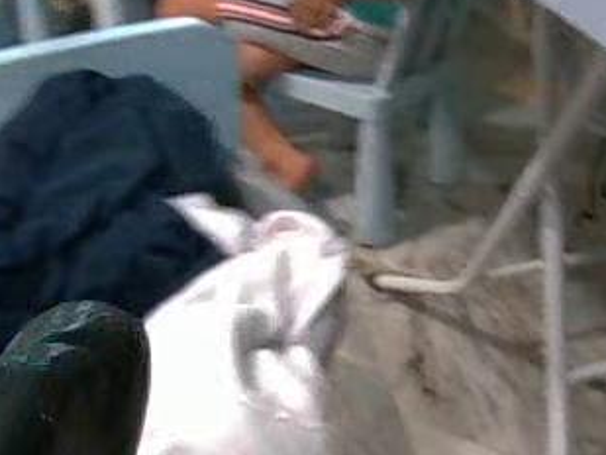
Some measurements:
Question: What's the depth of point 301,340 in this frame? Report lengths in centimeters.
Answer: 42 centimeters

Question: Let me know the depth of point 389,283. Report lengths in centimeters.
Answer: 131 centimeters

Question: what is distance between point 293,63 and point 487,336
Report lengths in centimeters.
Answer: 57 centimeters

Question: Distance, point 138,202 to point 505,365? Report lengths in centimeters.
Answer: 80 centimeters

